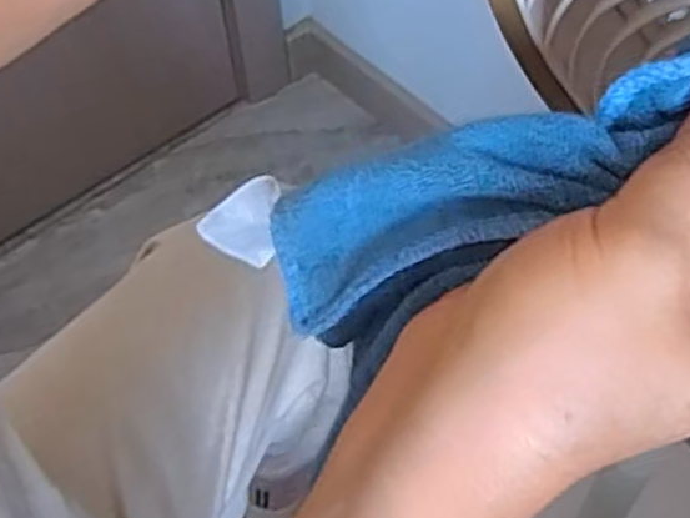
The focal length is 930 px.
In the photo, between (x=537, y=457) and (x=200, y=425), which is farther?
(x=200, y=425)

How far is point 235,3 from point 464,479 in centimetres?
103.2

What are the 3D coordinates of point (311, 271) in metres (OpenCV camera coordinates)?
(-0.009, 0.003, 0.262)

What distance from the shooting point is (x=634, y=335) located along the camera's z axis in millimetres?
186

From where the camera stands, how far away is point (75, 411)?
538mm

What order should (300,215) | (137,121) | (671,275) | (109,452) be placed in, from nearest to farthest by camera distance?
(671,275) → (300,215) → (109,452) → (137,121)

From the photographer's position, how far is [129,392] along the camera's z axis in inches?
21.51

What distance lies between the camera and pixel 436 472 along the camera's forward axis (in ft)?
0.631

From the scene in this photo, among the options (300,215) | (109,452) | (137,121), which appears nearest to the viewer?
(300,215)

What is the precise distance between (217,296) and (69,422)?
0.353ft

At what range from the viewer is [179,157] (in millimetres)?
1229

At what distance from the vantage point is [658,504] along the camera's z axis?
2.898ft

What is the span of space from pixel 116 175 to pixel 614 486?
2.366 feet

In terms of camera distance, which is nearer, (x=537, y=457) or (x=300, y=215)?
(x=537, y=457)

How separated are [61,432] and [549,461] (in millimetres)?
402

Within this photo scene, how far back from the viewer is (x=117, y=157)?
122.2cm

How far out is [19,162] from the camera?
119.0 centimetres

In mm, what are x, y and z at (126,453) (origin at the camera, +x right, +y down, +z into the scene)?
(-125, 112, 550)

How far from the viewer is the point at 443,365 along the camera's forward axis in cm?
19.6

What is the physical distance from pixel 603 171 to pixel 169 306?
0.388m

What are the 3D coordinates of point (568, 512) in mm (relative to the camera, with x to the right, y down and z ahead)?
(221, 250, 908)

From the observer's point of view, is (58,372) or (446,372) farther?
(58,372)

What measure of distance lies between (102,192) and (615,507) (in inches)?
28.61
